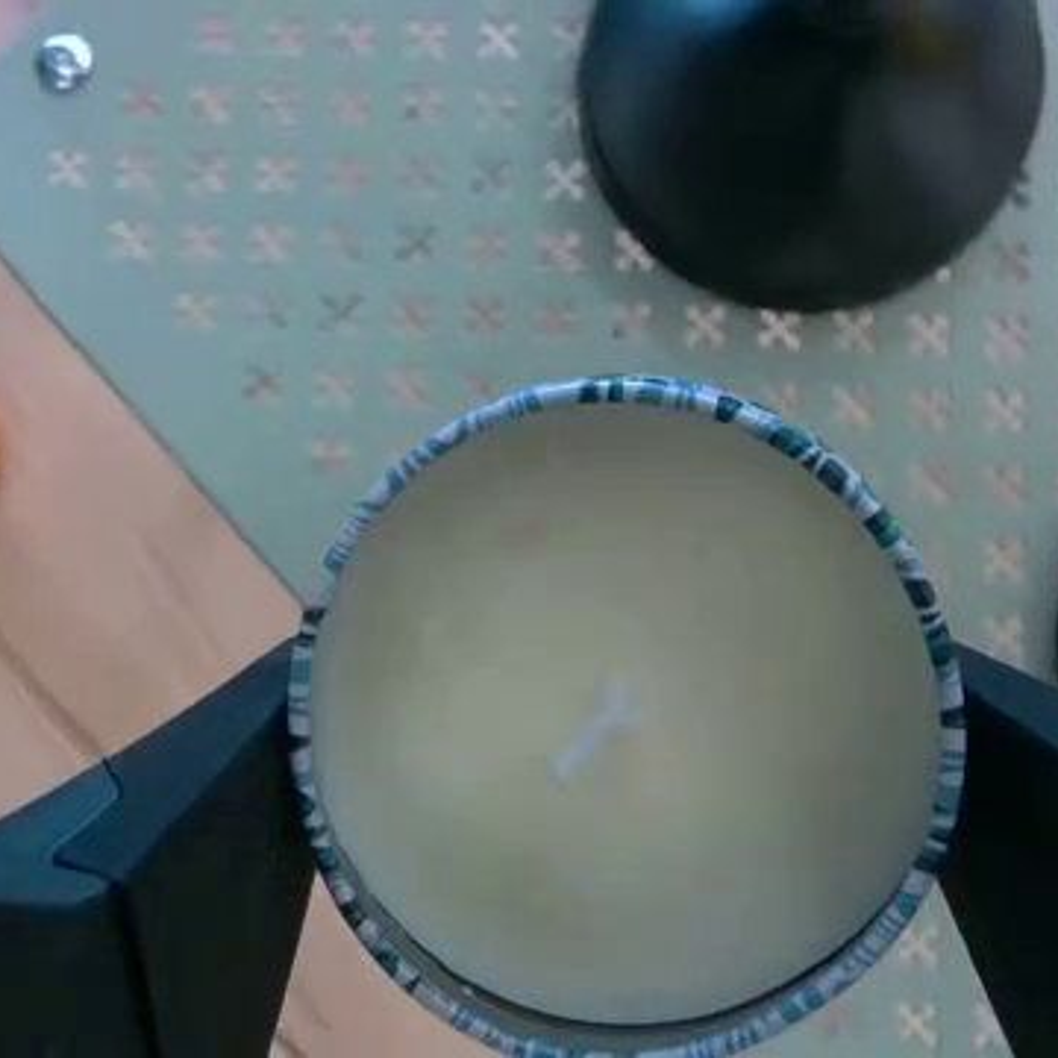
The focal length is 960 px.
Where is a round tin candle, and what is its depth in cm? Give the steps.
Location: (621, 739)
Edge pixels: (289, 717), (962, 717)
Apparent size = 962 - 289 = 673 px
Actual size ≈ 5.8 cm
Distance from the camera = focal length * actual size / apparent size = 960 * 5.8 / 673 = 8.3 cm
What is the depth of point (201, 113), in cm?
14.9
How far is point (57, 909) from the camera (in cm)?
5.4
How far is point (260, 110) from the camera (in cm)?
14.9
